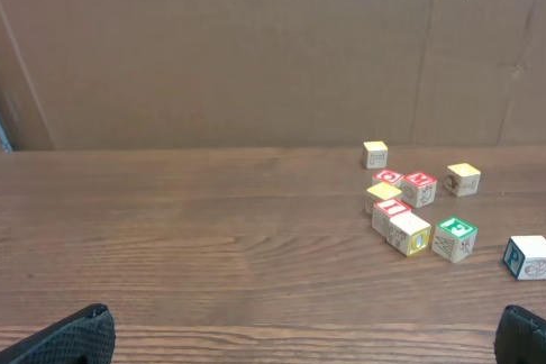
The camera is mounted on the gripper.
Which side edge, right or left, could the pale block at (529, 253) reach only after the longer sideways trip?
A: left B: right
A
Viewed from the camera, which direction does the red-and-white block at (417, 183) move if it trades places with the pale block at (529, 253): right or left?
A: left B: right
B
